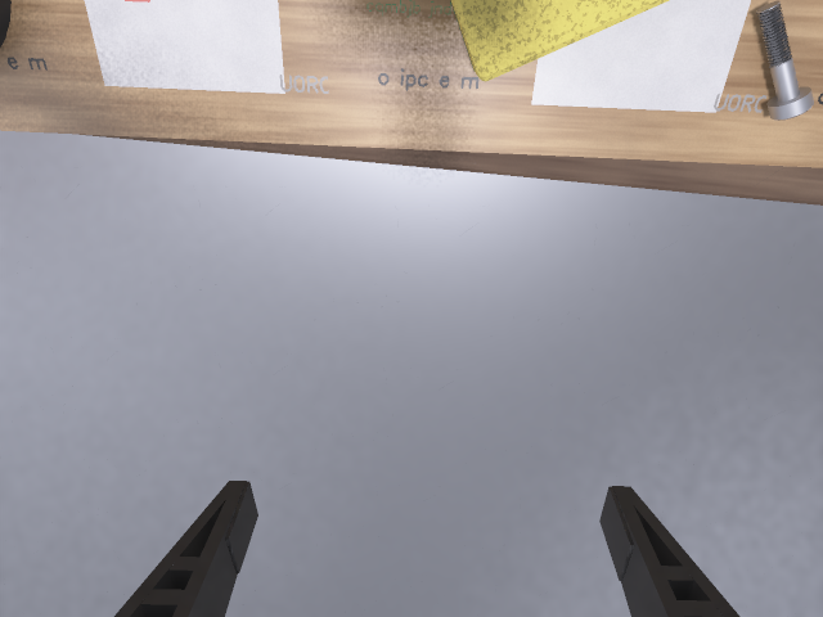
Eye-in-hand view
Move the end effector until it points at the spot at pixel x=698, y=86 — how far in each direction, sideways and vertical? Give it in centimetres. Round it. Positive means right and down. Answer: 12, -8
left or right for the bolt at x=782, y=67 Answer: right
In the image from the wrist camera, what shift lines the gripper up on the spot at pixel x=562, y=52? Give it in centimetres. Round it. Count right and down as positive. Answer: 6, -9
